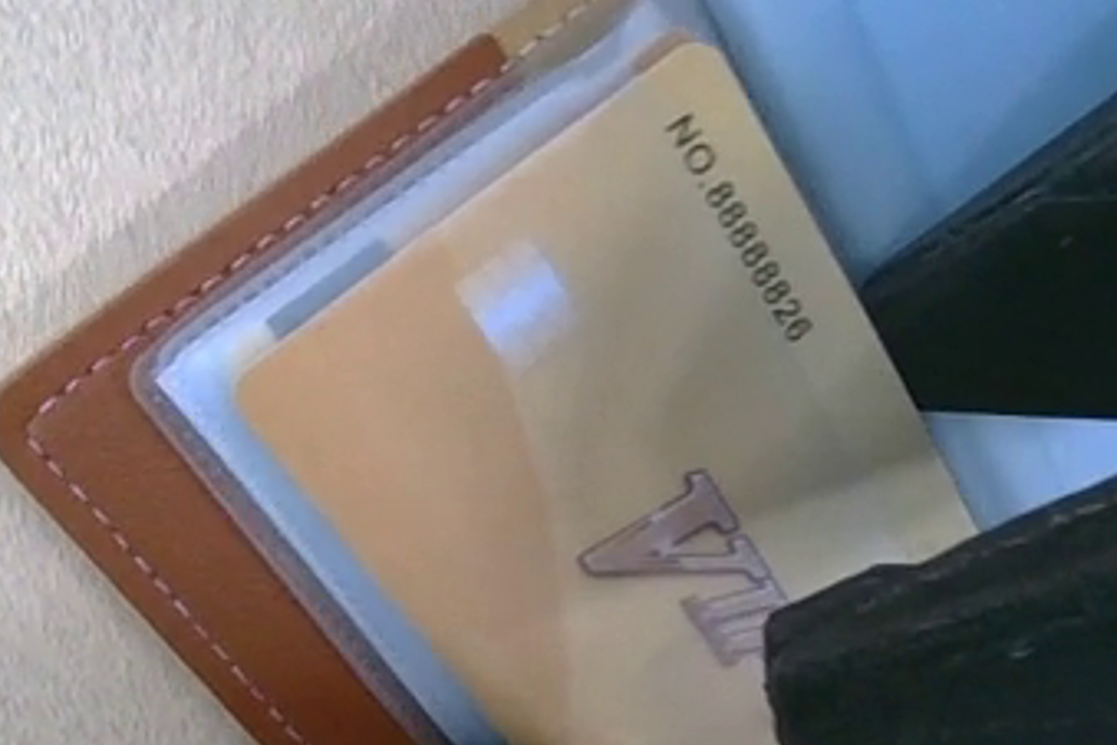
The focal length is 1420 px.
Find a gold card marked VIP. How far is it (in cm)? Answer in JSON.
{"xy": [588, 417], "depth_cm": 13.7}
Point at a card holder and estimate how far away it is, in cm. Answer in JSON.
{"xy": [123, 440], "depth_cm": 13.1}
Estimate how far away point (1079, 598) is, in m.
0.094
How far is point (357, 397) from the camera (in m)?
0.130
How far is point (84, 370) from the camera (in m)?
0.130
